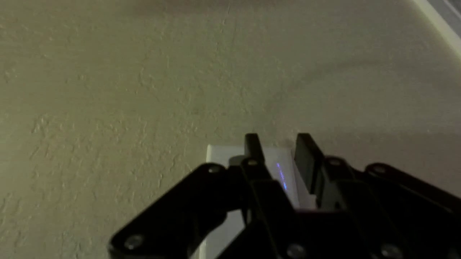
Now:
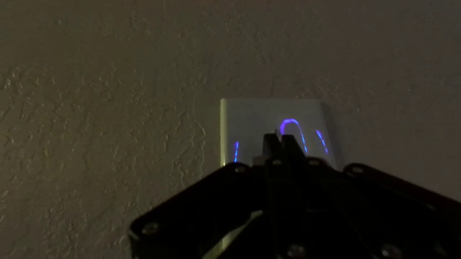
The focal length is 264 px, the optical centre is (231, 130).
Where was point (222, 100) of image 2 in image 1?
[209, 146]
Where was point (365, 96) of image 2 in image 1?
[328, 145]
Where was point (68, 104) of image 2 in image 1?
[84, 145]
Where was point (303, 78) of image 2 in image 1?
[277, 128]
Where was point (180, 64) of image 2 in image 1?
[177, 114]
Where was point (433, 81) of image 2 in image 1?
[388, 133]
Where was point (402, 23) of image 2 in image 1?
[366, 82]
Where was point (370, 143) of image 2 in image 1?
hidden
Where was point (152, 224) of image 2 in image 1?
on the gripper
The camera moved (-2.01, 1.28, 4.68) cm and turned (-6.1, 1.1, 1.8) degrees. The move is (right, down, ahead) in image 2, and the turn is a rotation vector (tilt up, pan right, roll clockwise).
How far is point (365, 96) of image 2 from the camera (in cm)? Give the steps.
Match in image 1: (328, 145)
Lens distortion: small
With the camera's turn undone = (328, 145) rotated by (6.1, -1.1, -1.8) degrees = (322, 114)
Disparity in x = 322 − 365 = -43 px
Pixels from centre = 322 − 231 = 91 px
Depth = (focal length × move right − pixels from centre × move ahead) / disparity = (264 × (-2.01) − 91 × 4.68) / (-43) = (-530.64 − 425.88) / (-43) = -956.52 / (-43) = 22.2 cm
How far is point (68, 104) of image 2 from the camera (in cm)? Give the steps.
Match in image 1: (84, 145)
Lens distortion: small
With the camera's turn undone = (84, 145) rotated by (6.1, -1.1, -1.8) degrees = (78, 122)
Disparity in y = 122 − 104 = 18 px
Pixels from centre = 122 − 130 = -8 px
Depth = (focal length × move down − pixels from centre × move ahead) / disparity = (264 × 1.28 − (-8) × 4.68) / 18 = (337.92 − (-37.44)) / 18 = 375.36 / 18 = 20.9 cm
